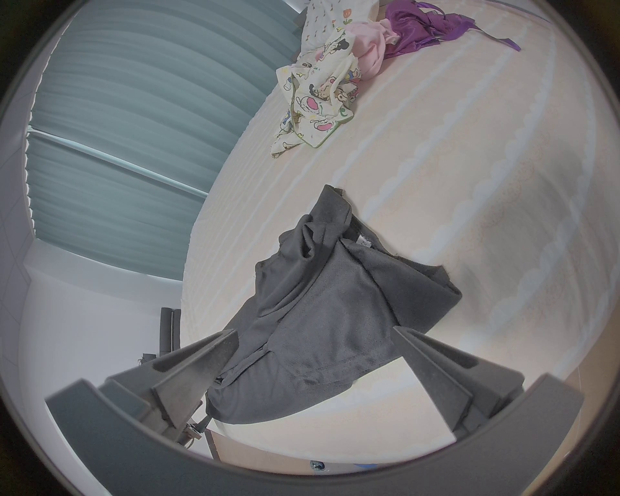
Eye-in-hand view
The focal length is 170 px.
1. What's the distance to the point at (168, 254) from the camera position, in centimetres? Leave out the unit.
177.0
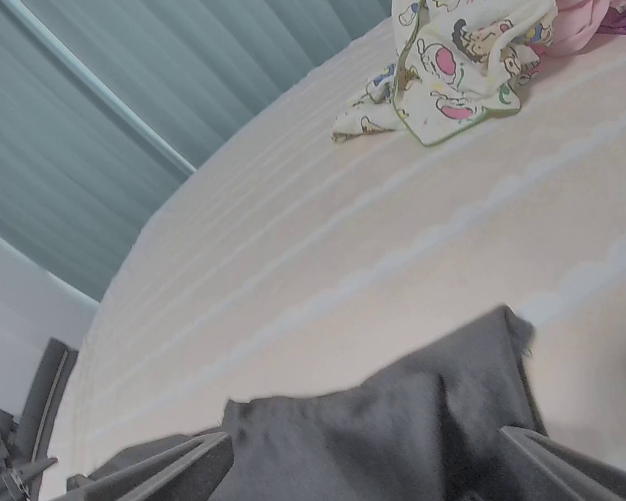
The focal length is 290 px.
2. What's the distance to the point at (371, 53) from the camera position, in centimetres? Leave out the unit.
65.5
